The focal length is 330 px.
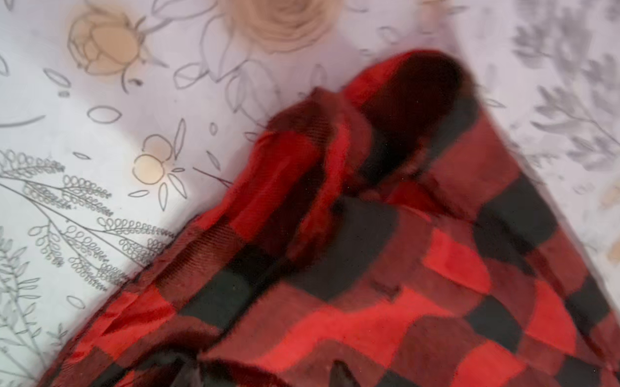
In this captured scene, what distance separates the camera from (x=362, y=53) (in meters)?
0.113

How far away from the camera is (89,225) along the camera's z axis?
0.356ft

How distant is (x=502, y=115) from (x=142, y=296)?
157 millimetres

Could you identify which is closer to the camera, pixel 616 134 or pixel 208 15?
pixel 208 15

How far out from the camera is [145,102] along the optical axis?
9.7cm

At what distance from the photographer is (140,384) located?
134 millimetres

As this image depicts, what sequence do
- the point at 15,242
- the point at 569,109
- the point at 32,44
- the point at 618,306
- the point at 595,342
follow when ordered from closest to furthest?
the point at 32,44 < the point at 15,242 < the point at 569,109 < the point at 595,342 < the point at 618,306

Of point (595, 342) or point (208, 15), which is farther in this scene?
point (595, 342)

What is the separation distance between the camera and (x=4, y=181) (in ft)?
0.307

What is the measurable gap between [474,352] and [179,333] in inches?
4.95

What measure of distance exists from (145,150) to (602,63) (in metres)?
0.178

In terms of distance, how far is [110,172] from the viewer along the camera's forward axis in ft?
0.338

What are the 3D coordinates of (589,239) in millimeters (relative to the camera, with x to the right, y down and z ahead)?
(146, 22, 197)

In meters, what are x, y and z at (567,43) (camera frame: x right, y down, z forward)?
(0.095, -0.053, 0.137)

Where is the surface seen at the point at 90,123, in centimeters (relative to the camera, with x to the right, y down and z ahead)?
(-6.9, -2.0, 9.5)

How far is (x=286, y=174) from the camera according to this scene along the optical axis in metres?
0.109

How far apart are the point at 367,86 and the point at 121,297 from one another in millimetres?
115

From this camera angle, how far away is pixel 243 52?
0.101 m

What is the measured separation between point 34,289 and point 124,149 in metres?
0.064

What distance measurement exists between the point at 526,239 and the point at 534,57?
70mm

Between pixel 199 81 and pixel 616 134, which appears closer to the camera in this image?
pixel 199 81

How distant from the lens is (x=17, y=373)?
0.410 feet

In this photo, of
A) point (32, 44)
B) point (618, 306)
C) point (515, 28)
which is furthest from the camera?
point (618, 306)
